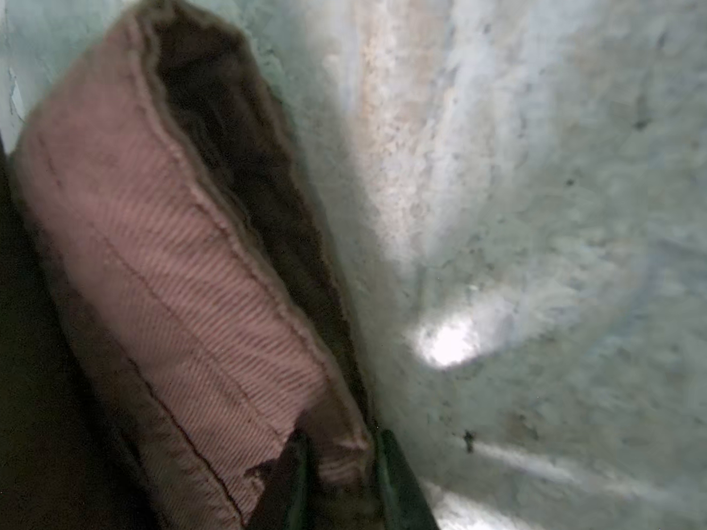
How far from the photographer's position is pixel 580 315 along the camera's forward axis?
0.209 feet

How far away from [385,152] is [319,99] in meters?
0.019

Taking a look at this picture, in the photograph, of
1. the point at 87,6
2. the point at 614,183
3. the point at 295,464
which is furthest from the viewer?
the point at 87,6

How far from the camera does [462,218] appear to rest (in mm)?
69

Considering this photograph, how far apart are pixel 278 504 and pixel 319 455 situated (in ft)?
0.038

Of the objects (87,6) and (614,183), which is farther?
(87,6)

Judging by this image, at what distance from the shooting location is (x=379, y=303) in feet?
0.285

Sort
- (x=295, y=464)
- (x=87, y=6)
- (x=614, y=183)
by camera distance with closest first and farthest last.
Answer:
(x=614, y=183) < (x=295, y=464) < (x=87, y=6)

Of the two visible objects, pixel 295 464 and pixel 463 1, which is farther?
pixel 295 464

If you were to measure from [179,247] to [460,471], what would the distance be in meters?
0.081

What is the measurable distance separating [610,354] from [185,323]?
8.1cm

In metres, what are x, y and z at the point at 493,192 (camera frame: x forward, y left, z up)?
(0.065, -0.025, 0.012)

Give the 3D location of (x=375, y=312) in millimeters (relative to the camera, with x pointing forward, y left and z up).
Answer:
(89, -5, -11)

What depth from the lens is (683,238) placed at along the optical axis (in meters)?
0.053

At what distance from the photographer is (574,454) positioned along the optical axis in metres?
0.073

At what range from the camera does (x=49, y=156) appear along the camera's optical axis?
7.5 cm

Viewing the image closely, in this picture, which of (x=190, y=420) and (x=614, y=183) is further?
(x=190, y=420)

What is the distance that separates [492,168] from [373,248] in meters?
0.030

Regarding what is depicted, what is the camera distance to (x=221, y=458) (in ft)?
0.299

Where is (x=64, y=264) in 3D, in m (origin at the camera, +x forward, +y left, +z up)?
(0.088, 0.074, 0.000)

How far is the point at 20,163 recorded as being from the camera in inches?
3.33

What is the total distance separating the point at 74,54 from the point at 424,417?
0.171 meters

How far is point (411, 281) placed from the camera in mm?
80
